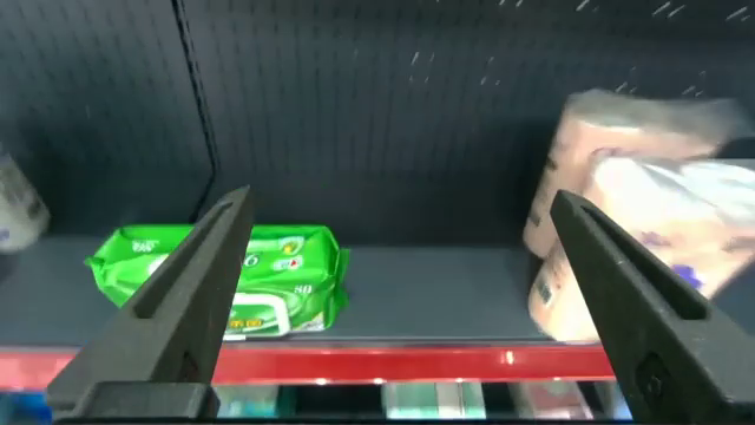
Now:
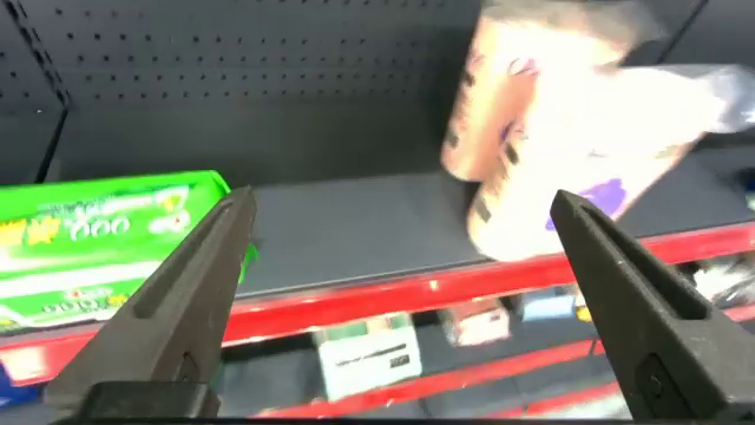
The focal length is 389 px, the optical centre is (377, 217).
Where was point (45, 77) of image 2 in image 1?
[207, 148]
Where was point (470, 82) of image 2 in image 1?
[553, 167]
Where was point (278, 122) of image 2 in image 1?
[376, 193]
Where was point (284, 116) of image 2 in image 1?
[382, 189]
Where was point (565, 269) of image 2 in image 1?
hidden
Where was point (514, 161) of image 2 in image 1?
hidden
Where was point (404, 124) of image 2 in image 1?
[489, 203]
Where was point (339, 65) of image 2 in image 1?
[433, 148]
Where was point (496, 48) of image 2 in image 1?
[578, 138]
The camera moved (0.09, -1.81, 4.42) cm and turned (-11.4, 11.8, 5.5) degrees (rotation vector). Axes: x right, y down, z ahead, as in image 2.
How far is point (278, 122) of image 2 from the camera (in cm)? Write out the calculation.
In image 1: (376, 193)
Lens distortion: small
Corrected for the turn = (376, 193) rotated by (11.4, -11.8, -5.5) degrees = (287, 116)
Parallax in x = 287 - 278 = 9 px, too small to triangulate
Depth by eye ≈ 50.4 cm
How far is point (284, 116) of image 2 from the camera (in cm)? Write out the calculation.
In image 1: (382, 189)
Lens distortion: small
Corrected for the turn = (382, 189) rotated by (11.4, -11.8, -5.5) degrees = (293, 111)
Parallax in x = 293 - 284 = 9 px, too small to triangulate
Depth by eye ≈ 51.3 cm
